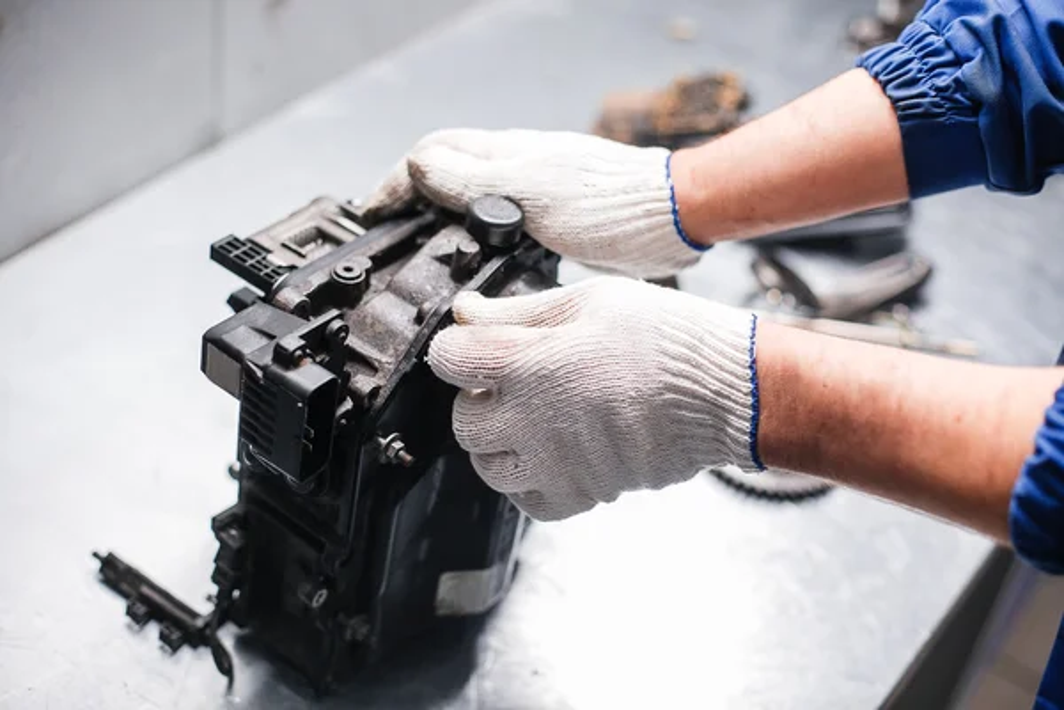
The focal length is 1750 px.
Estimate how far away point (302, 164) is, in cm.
139.6
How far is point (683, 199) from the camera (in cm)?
109.0
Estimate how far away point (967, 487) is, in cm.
88.1
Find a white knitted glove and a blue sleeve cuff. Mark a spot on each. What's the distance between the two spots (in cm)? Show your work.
White knitted glove: pixel (555, 194), depth ≈ 106.2 cm
Blue sleeve cuff: pixel (930, 110), depth ≈ 105.1 cm
Gap across the image ≈ 23.0 cm
Depth gap = 106.2 - 105.1 = 1.1 cm
Total distance = sqrt(gap across the image^2 + depth gap^2) = sqrt(23.0^2 + 1.1^2) = 23.0 cm
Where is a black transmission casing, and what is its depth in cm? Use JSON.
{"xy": [359, 432], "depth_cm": 93.5}
